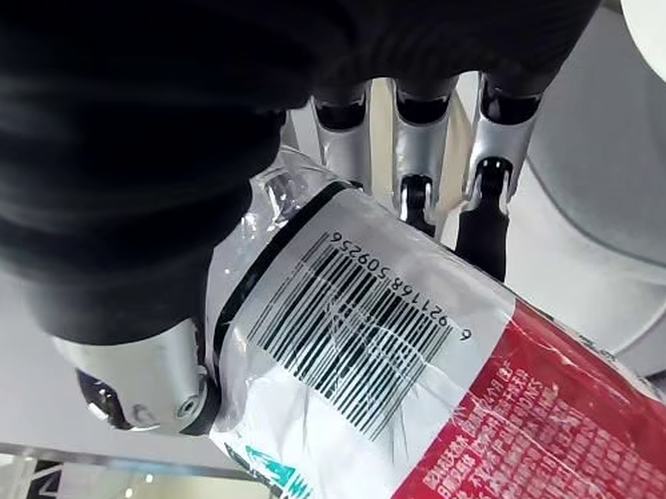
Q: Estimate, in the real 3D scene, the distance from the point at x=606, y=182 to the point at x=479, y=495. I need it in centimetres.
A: Best guess: 46.5cm.
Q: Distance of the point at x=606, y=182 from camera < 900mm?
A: Yes
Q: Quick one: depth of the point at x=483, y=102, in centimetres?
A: 11.5cm.
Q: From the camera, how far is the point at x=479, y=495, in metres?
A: 0.065m from the camera.
